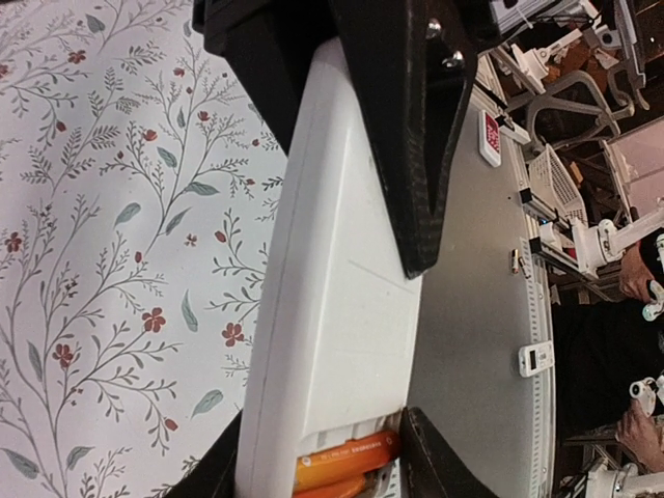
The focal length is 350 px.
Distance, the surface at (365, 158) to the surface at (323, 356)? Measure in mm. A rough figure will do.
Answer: approximately 44 mm
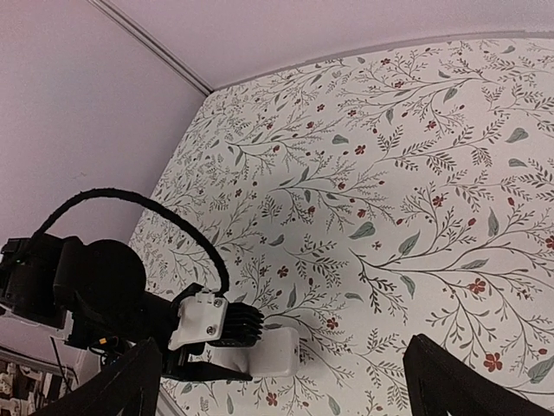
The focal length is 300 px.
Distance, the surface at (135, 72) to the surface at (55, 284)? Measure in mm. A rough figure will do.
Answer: approximately 802 mm
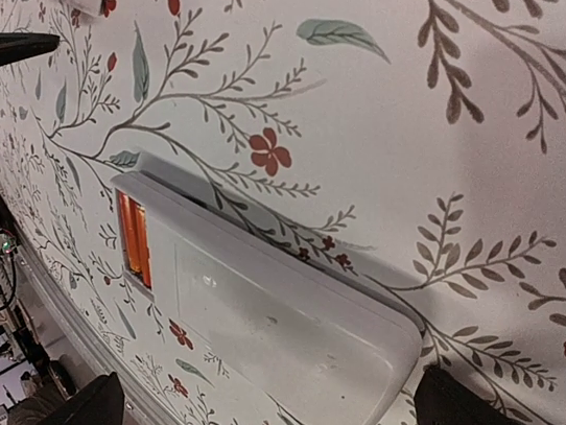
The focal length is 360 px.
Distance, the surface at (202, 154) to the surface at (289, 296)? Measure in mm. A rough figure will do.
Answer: approximately 58 mm
